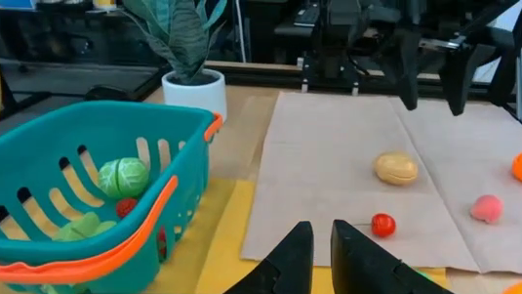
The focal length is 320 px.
Going sideways from the right border of the picture to the small red toy seen at (381,223), would the path cross the green cabbage-like toy seen at (124,172)'s horizontal position?
no
Suppose the picture is drawn on a screen starting at its bottom row. Which shows up first, the small red toy seen at (381,223) or the green cabbage-like toy seen at (124,172)?
the small red toy
Which way would a fan aimed from the small red toy seen at (381,223) at the green cabbage-like toy seen at (124,172) push the air, right or left as seen by the camera?
left
